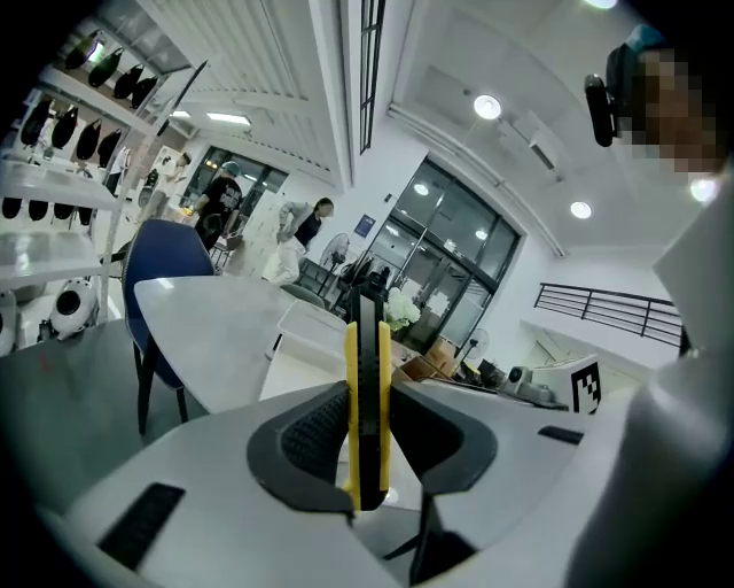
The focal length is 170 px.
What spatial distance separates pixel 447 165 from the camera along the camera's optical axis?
3543mm

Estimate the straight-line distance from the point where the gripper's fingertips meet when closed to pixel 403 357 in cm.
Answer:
66.5

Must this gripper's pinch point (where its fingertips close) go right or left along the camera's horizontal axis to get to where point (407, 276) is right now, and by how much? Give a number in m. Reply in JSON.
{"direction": "right", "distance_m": 0.971}

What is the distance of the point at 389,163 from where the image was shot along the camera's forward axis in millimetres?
3494

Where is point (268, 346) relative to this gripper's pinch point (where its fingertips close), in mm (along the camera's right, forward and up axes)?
(-247, 273, -71)

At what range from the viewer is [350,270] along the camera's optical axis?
3553 mm

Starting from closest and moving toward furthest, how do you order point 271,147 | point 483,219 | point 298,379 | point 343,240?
1. point 298,379
2. point 343,240
3. point 271,147
4. point 483,219

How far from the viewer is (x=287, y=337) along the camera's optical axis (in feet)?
1.21

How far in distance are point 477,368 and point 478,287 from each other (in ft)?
6.92

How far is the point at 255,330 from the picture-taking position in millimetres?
434

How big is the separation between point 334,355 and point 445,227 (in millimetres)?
4528

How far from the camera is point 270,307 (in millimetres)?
604

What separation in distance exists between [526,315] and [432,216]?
3905 millimetres

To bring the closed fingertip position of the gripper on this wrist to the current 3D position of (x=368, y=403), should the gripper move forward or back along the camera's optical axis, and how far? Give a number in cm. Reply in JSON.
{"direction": "back", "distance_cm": 1.9}

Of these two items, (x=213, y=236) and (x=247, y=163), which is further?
(x=247, y=163)

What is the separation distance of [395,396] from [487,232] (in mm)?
5453

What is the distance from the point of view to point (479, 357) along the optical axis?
384.1cm

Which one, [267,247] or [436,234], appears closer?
[267,247]

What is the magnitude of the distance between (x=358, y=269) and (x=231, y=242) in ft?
8.59

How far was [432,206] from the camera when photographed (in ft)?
12.80

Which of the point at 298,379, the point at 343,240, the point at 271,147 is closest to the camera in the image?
the point at 298,379

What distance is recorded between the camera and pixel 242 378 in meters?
0.27

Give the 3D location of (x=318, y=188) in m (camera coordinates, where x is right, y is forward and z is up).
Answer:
(-1.090, 3.476, 2.406)

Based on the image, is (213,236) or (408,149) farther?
(408,149)

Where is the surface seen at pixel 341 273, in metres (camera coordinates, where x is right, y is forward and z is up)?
(-0.537, 3.606, 0.456)

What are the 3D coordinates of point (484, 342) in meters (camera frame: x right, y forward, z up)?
(2.910, 3.724, -1.170)

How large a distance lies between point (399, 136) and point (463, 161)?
5.622 feet
